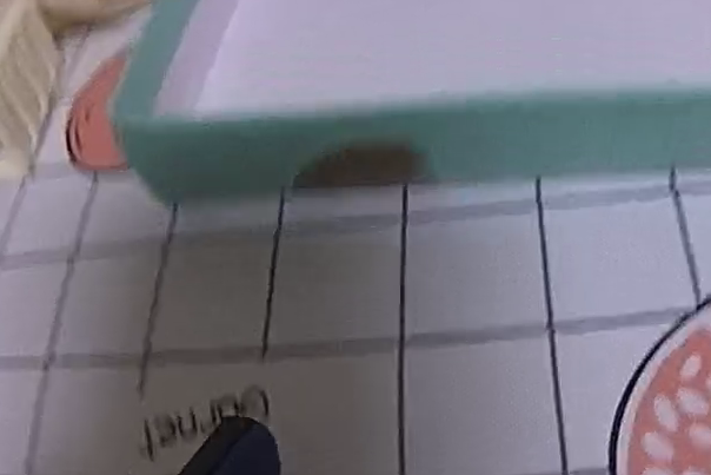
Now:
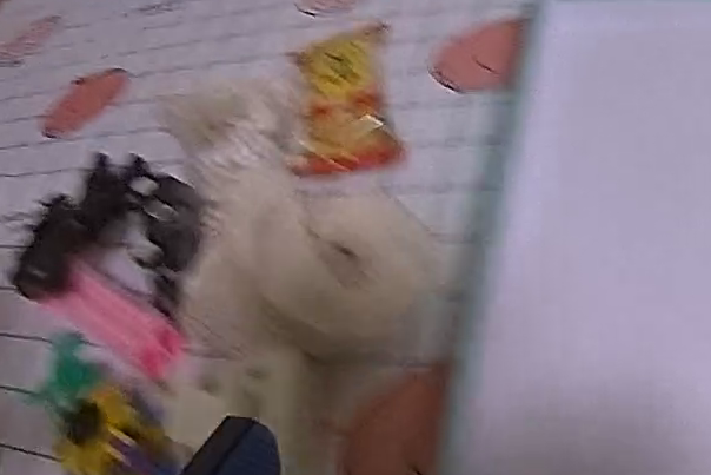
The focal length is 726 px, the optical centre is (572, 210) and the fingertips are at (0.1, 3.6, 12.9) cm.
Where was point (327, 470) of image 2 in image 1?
[53, 134]
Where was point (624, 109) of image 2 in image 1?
out of view
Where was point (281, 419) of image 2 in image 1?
out of view
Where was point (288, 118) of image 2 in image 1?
out of view
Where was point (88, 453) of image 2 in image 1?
out of view
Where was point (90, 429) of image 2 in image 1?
out of view
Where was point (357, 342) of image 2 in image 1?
[102, 8]
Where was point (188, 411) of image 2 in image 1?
out of view
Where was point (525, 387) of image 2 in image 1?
[272, 28]
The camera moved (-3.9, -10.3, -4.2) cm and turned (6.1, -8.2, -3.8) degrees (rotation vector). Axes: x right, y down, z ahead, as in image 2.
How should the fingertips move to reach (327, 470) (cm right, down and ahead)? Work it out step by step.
Same point in image 1: (53, 134)
Lens distortion: too large to triangulate
Depth by eye ~ 23.5 cm
Right of the camera ~ -8.7 cm
Down from the camera ~ 9.2 cm
Offset = (right, down, depth) - fingertips = (-8.7, 9.2, 23.5) - (0.1, 3.6, 12.9) = (-8.8, 5.6, 10.6) cm
Between the fingers? no
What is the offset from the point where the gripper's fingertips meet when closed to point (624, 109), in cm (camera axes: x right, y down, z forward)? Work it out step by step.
Same point in image 1: out of view, so can't triangulate
Depth by eye ~ 33.9 cm
Right of the camera = (x - centre x) * depth / focal length = (624 - 572) * 33.9 / 726 = 2.4 cm
Down from the camera = (y - centre y) * depth / focal length = (109 - 210) * 33.9 / 726 = -4.7 cm
Offset = (right, down, depth) - fingertips = (2.4, -4.7, 33.9) - (0.1, 3.6, 12.9) = (2.3, -8.3, 21.0) cm
Between the fingers? no
